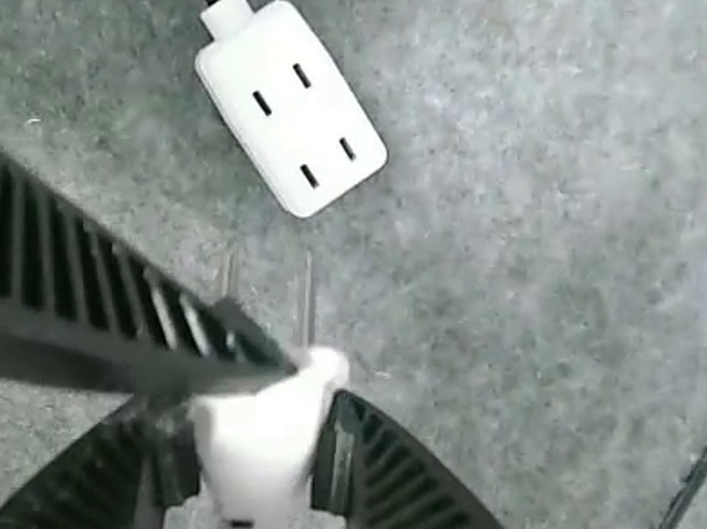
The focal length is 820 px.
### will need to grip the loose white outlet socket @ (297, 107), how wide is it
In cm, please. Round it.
Approx. 3 centimeters

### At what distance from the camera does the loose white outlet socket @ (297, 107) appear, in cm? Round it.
Approx. 22 centimeters

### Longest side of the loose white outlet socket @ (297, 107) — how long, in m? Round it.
Approx. 0.06 meters

